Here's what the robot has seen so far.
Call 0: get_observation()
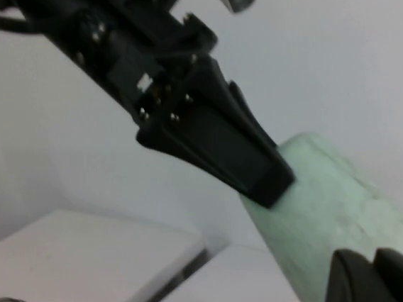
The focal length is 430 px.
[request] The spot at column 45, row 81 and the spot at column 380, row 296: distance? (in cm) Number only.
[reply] 100.6
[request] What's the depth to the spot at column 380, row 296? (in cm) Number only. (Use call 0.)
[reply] 9.0
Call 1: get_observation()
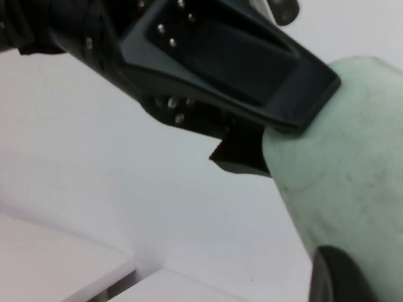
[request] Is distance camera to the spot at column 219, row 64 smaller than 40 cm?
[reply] Yes
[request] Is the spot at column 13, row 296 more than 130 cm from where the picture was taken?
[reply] No
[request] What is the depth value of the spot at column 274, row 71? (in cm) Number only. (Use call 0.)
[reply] 68.7
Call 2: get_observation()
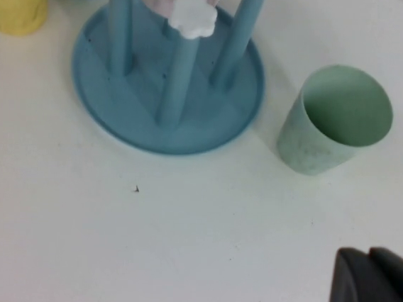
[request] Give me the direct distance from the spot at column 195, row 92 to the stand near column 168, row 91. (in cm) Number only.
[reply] 7.5
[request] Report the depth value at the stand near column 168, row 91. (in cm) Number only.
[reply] 35.5
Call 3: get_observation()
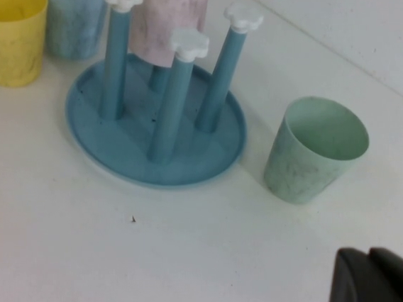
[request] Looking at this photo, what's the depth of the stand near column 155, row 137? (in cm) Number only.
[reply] 39.8
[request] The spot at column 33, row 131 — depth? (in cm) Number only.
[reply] 40.9
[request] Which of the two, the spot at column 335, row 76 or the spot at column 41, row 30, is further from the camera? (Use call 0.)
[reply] spot at column 335, row 76
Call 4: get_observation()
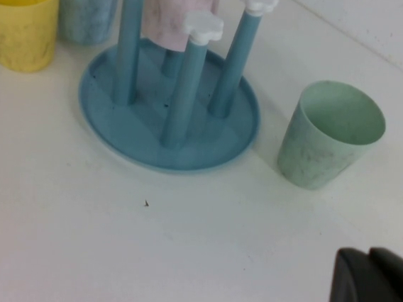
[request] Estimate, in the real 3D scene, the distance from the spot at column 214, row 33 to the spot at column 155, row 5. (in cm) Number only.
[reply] 10.7
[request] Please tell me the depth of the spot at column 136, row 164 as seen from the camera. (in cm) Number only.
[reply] 40.0
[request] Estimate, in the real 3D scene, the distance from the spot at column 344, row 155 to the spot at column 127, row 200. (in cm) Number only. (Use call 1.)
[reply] 76.4
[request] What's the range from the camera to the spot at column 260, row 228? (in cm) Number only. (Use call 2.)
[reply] 38.7
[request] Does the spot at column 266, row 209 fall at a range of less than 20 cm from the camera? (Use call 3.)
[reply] No
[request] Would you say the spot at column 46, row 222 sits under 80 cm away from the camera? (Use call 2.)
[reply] Yes
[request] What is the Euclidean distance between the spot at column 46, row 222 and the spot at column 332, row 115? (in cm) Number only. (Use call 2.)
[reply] 27.5
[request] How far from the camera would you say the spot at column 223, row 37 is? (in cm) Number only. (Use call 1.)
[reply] 15.2
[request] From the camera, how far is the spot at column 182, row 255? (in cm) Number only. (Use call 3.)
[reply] 36.8
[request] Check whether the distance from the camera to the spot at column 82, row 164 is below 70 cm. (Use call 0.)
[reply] No
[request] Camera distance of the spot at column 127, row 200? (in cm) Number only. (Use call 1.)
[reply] 86.0
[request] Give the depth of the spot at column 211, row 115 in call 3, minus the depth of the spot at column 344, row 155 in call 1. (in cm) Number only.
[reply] 31.9
